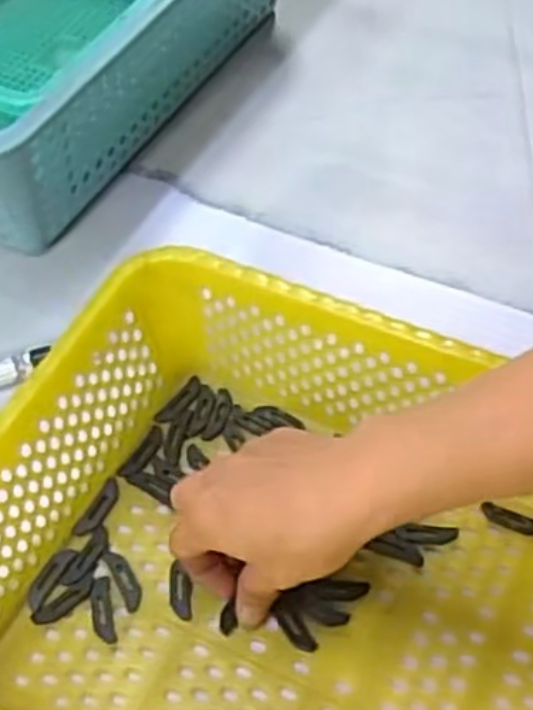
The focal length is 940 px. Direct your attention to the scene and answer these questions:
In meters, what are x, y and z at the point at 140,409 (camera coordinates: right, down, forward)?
(-0.070, 0.031, 0.532)

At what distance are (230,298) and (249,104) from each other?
0.264m

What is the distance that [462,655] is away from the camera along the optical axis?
1.455 ft

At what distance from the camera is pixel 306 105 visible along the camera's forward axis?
2.328 feet

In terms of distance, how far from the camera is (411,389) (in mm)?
476

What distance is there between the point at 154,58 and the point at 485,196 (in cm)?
24.3

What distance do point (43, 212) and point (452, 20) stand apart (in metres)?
0.379

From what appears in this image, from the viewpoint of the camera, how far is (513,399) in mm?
336

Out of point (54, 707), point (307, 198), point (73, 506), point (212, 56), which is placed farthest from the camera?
point (212, 56)

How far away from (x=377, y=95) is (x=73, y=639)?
1.491 feet

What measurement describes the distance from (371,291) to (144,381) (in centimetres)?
16.7

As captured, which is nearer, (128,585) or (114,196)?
(128,585)

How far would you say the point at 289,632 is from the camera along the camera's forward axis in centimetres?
46.0

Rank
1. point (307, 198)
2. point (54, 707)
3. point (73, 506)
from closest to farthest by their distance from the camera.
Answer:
point (54, 707)
point (73, 506)
point (307, 198)

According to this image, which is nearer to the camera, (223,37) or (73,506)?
(73,506)

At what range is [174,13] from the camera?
637mm

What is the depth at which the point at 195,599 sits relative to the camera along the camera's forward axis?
1.557ft

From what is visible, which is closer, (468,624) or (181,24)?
(468,624)

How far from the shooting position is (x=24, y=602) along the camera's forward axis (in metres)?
0.482

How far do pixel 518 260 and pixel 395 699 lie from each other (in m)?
0.291

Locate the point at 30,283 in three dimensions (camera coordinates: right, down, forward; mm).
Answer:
(-150, -46, 614)

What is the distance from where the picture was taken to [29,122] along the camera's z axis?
1.720 feet

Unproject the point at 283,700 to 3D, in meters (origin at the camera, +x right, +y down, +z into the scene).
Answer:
(0.009, 0.163, 0.442)
